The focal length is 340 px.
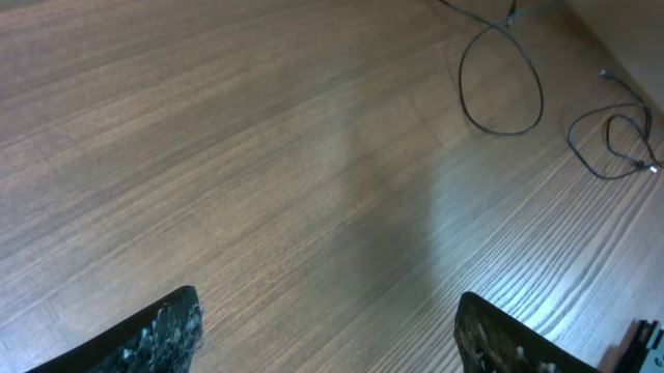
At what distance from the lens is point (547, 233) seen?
458 mm

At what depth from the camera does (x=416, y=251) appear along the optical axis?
39.1 cm

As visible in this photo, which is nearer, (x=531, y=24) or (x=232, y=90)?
(x=232, y=90)

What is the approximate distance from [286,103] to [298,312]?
0.236 metres

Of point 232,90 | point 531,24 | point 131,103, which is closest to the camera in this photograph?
point 131,103

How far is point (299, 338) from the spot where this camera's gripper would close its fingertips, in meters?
0.258

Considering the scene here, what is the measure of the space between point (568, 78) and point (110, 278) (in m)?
0.727

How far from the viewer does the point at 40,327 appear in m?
0.270

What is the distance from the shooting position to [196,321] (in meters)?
0.095

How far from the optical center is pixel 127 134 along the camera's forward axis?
337 millimetres

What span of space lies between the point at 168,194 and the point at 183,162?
0.037m

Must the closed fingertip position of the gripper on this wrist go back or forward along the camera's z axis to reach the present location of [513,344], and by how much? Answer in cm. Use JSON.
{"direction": "back", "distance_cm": 2.8}

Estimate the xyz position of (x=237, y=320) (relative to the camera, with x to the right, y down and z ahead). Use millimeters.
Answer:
(-89, 125, 314)

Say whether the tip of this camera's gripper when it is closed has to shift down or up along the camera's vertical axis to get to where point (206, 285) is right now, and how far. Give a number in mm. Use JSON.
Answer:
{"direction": "down", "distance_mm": 58}

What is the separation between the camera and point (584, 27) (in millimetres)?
650

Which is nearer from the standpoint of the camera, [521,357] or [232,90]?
[521,357]

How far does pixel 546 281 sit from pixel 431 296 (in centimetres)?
17.5

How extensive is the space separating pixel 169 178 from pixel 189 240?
6.7 cm

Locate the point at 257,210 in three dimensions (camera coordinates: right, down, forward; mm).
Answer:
(-78, 24, 352)

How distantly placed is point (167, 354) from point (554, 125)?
0.616 metres

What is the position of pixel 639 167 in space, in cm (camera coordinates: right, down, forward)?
(52.0, -3.5, 56.3)

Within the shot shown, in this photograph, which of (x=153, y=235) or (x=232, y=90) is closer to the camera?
(x=153, y=235)

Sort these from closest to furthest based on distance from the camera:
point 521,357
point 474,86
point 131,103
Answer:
point 521,357, point 131,103, point 474,86

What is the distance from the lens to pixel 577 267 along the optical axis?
0.455 meters

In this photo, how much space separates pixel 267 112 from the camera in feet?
1.282

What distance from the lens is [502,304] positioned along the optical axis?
1.321 feet

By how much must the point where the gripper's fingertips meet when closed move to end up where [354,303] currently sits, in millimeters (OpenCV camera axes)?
(24, 87, 256)
